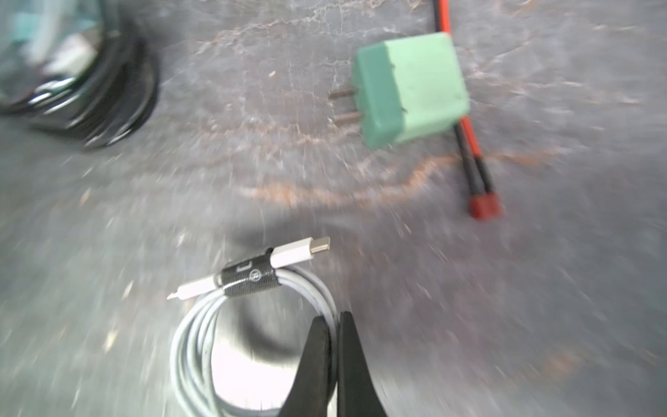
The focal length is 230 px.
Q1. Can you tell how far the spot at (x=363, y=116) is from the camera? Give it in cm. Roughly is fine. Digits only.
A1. 12

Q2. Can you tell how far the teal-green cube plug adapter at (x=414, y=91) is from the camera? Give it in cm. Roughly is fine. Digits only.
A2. 11

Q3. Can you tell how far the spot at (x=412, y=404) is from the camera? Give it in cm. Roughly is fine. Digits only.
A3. 12

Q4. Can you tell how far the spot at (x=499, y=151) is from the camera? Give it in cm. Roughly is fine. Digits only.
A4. 13

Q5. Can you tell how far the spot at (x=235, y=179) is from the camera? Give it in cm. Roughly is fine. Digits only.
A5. 13

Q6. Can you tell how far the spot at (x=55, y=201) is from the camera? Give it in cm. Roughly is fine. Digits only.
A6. 13

